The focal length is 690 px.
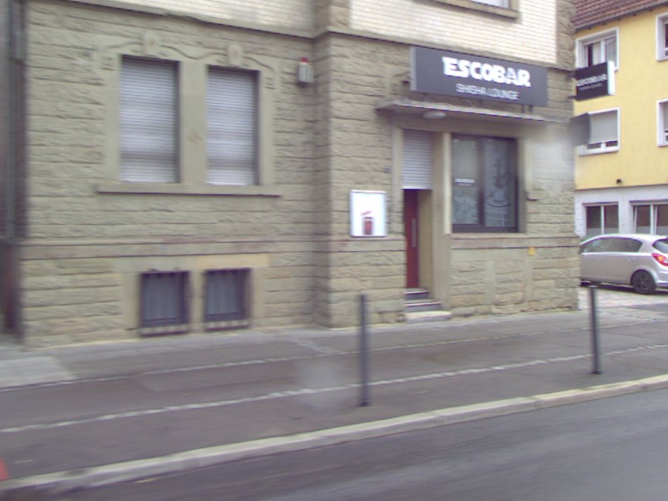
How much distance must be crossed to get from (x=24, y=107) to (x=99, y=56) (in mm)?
1204

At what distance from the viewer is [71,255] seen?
9339 millimetres

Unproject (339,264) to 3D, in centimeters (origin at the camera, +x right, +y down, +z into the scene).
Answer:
(10, 20, 1097)

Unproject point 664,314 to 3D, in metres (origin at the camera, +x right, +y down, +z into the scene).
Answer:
(6.04, 1.12, 12.71)

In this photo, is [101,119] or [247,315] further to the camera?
[247,315]

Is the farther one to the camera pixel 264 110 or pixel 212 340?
pixel 264 110

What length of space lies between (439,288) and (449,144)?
8.22 feet

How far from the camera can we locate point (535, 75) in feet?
41.2

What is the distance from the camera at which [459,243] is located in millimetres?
12249

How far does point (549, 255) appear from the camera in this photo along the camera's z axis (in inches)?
531

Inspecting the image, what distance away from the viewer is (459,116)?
12290 millimetres

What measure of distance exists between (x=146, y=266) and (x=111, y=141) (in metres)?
1.75

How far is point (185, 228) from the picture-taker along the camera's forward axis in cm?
1022

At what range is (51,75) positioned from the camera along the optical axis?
361 inches

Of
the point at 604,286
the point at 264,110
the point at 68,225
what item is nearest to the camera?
the point at 68,225

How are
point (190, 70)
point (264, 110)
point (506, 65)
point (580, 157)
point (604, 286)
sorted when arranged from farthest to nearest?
point (580, 157) → point (604, 286) → point (506, 65) → point (264, 110) → point (190, 70)

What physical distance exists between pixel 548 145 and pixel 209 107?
6725 mm

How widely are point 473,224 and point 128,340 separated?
6.44m

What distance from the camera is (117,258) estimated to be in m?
9.68

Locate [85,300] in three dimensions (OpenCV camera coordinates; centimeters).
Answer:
(-336, 65, 945)

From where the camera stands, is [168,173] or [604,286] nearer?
[168,173]

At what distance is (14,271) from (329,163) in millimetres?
4760

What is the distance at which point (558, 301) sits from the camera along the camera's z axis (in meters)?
13.7
